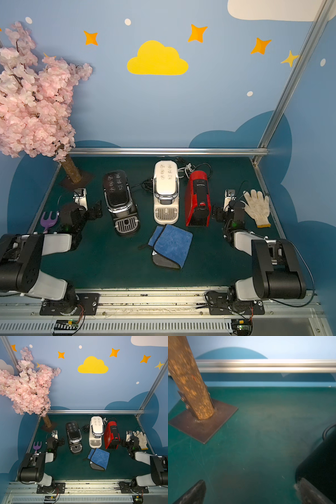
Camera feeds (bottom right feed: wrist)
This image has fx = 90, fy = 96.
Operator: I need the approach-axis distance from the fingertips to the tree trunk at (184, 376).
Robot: 13 centimetres.
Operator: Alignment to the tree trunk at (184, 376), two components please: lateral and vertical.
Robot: Left by 13 centimetres, up by 8 centimetres.
